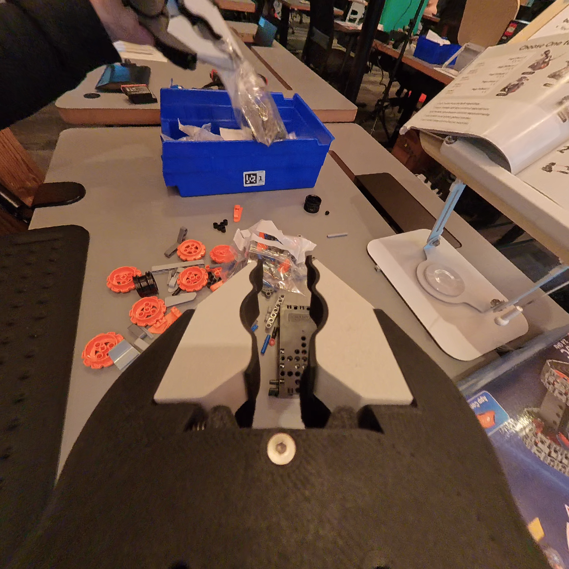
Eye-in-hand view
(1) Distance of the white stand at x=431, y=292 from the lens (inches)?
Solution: Close to 14.2 inches.
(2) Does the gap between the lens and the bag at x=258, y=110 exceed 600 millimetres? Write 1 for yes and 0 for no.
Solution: 0
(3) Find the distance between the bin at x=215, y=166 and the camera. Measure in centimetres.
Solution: Roughly 40.0 centimetres from the viewpoint.
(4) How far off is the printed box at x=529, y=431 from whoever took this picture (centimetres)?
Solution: 21.1 centimetres.
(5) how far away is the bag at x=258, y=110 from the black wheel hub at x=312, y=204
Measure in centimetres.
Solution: My estimate is 16.5 centimetres.
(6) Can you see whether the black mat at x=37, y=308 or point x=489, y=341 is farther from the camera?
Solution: That would be point x=489, y=341.
